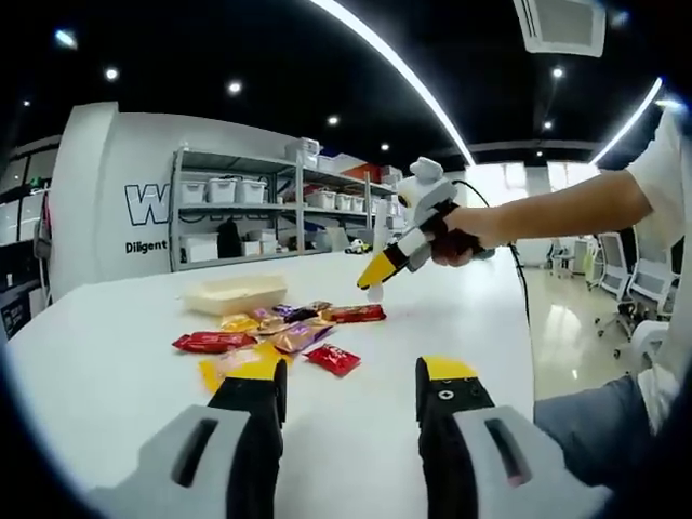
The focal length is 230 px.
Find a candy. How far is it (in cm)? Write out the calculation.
Pixel: (369, 313)
Opposite edges: (321, 316), (383, 312)
Span in pixels = sqrt((383 - 321)^2 + (316 - 312)^2) = 62 px
Physical span ≈ 8.2 cm
Distance = focal length * physical span / span in pixels = 230 * 8.2 / 62 = 30.4 cm
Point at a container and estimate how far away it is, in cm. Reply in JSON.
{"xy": [220, 188], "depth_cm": 193.0}
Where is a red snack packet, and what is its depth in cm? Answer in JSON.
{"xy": [337, 361], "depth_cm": 17.9}
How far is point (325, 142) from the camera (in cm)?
373.9
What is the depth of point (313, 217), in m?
3.334
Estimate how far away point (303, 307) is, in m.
0.335
